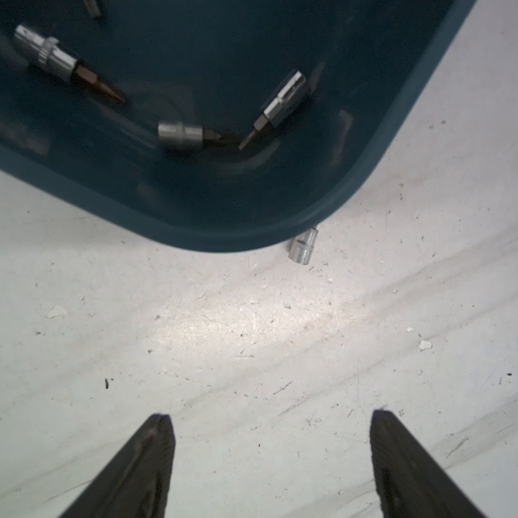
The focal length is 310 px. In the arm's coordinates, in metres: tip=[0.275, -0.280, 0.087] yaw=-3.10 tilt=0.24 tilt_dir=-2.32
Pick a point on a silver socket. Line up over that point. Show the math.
Silver socket: pixel (305, 251)
Spot straight below the gripper: (234, 309)
Offset right in the image: about 0.036 m
Offset up in the image: about 0.029 m
Image right, in the arm's axes = (cos(yaw), sin(yaw)) = (cos(-3.10), sin(-3.10)) = (-0.999, -0.042)
Image up, in the arm's axes = (-sin(yaw), cos(yaw)) = (0.042, -0.999)
Move = offset right * image right + offset up * image up = 0.036 * (-0.999, -0.042) + 0.029 * (0.042, -0.999) = (-0.035, -0.030) m
Goal = tip + move = (0.275, -0.280) + (-0.035, -0.030) = (0.240, -0.310) m
Distance to move = sqrt((-0.035)^2 + (-0.030)^2) = 0.046 m
Already lined up (within 0.02 m)? 0.046 >= 0.02, so no
